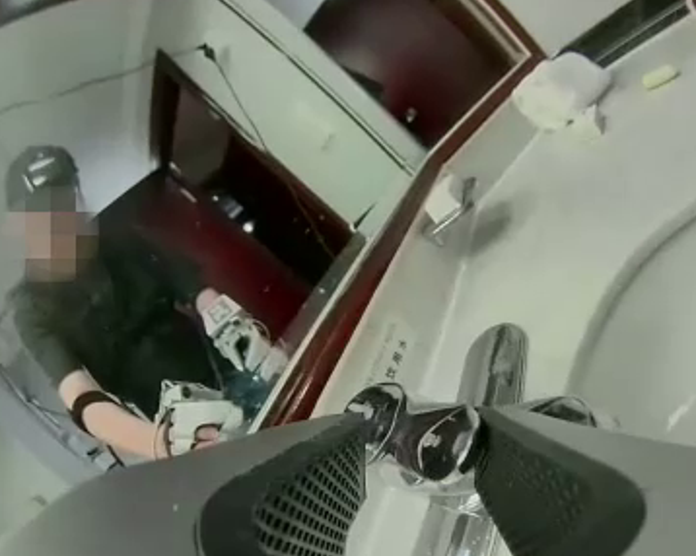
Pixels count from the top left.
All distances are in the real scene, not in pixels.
Give an estimate of the distance between the spot at pixel x=333, y=413 and the spot at pixel x=514, y=47. about 752 mm
Out of the spot at pixel x=642, y=339 and the spot at pixel x=514, y=47, which one is the farther away? the spot at pixel x=514, y=47
Range to the spot at pixel x=644, y=129? about 222 mm
Need depth of the spot at pixel x=174, y=323 from the camera. about 813 mm
In three-dimensional space, how far apart are the spot at pixel x=302, y=76 and the spot at pixel x=644, y=129? about 849 mm
Depth-wise, the spot at pixel x=302, y=76 or the spot at pixel x=541, y=6: which comes first? the spot at pixel x=541, y=6
